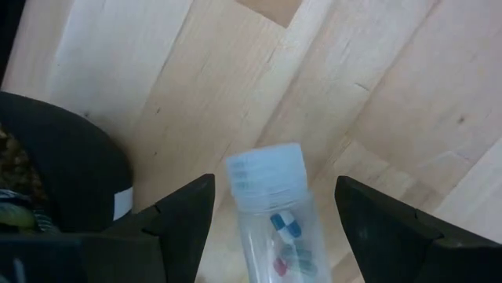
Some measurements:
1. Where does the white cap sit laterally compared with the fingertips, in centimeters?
0.4 to the left
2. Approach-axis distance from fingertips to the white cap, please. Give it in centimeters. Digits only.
0.5
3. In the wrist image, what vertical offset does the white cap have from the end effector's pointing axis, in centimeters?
0.4 up
